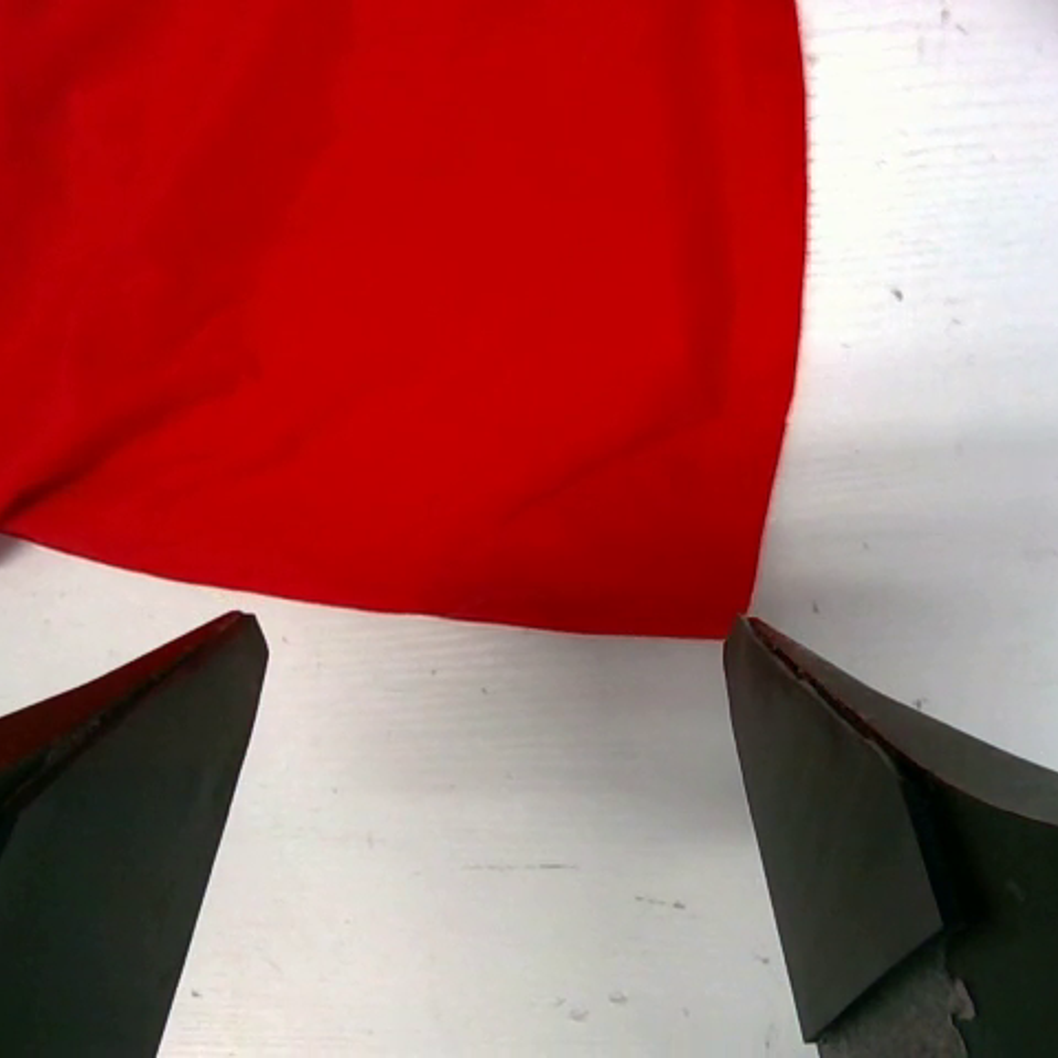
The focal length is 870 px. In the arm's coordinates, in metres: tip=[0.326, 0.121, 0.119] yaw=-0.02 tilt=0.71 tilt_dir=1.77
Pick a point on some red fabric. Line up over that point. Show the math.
Red fabric: pixel (355, 303)
Going straight down, the gripper lands at: (576, 530)
Offset right in the image ~ -0.063 m
Offset up in the image ~ 0.064 m
Image right, in the arm's axes = (cos(yaw), sin(yaw)) = (cos(-0.02), sin(-0.02)) = (1.000, -0.020)
Image up, in the arm's axes = (-sin(yaw), cos(yaw)) = (0.020, 1.000)
Move = offset right * image right + offset up * image up = -0.063 * (1.000, -0.020) + 0.064 * (0.020, 1.000) = (-0.062, 0.065) m
Target = tip + move = (0.326, 0.121) + (-0.062, 0.065) = (0.264, 0.186) m
Length of the move = sqrt((-0.062)**2 + 0.065**2) = 0.090 m
Lined up before the move (within 0.02 m)? 0.090 >= 0.02, so no
